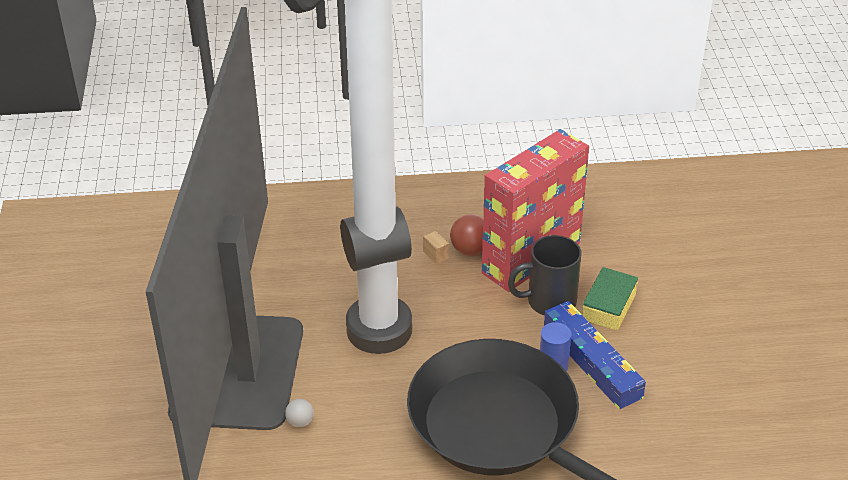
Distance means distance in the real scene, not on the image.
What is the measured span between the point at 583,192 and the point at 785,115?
1.79 metres

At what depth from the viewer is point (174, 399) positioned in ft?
5.10

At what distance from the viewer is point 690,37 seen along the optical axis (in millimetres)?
3523

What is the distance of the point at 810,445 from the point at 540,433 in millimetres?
375

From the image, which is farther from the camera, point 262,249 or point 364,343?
point 262,249

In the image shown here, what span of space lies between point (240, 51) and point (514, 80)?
1.80 m

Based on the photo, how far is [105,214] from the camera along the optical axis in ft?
7.28

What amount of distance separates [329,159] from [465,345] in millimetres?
1685

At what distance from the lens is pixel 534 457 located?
5.968 feet

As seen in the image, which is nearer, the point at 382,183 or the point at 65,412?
the point at 382,183

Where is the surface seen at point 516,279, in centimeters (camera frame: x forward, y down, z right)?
(206.6, 6.2, 14.5)

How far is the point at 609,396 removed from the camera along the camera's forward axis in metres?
1.90

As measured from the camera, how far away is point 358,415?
6.178 feet

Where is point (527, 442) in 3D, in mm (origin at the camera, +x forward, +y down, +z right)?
(1839, 282, 144)

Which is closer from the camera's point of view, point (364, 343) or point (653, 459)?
point (653, 459)

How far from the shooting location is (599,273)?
204.7 cm

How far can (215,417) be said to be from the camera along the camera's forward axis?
1869 mm

